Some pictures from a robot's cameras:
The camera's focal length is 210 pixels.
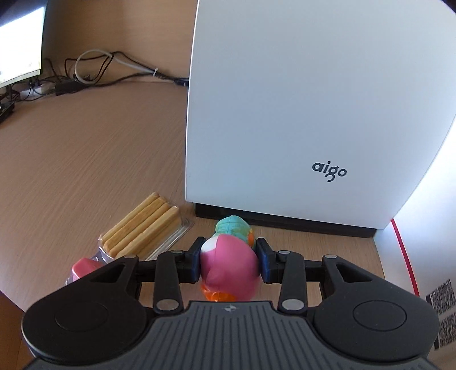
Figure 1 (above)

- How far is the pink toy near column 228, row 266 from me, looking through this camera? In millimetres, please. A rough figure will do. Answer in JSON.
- {"estimate_mm": 101}
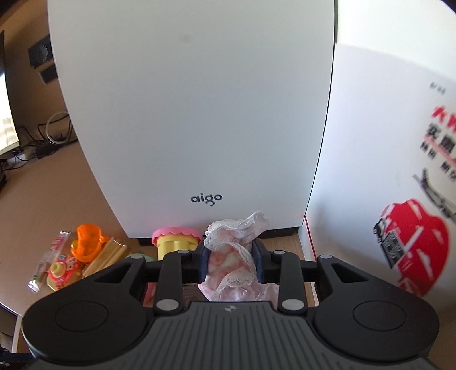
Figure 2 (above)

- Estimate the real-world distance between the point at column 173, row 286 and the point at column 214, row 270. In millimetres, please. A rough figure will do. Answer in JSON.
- {"estimate_mm": 60}
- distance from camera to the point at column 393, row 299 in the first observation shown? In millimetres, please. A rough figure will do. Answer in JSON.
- {"estimate_mm": 47}
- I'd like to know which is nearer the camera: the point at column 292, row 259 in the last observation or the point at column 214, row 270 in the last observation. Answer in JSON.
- {"estimate": "point at column 292, row 259 in the last observation"}
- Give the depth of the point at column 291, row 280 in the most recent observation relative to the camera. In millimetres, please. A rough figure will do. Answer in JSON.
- {"estimate_mm": 71}
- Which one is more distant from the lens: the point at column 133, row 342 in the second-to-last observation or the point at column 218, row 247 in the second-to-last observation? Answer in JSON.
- {"estimate": "point at column 218, row 247 in the second-to-last observation"}
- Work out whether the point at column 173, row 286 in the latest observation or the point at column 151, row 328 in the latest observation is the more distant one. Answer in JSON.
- {"estimate": "point at column 173, row 286 in the latest observation"}
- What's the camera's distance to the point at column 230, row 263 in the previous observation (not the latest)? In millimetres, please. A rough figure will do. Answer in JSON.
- {"estimate_mm": 102}
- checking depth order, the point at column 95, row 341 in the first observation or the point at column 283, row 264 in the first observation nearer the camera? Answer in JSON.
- {"estimate": "point at column 95, row 341 in the first observation"}
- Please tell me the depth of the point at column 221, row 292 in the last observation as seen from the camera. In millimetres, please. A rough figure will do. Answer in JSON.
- {"estimate_mm": 122}
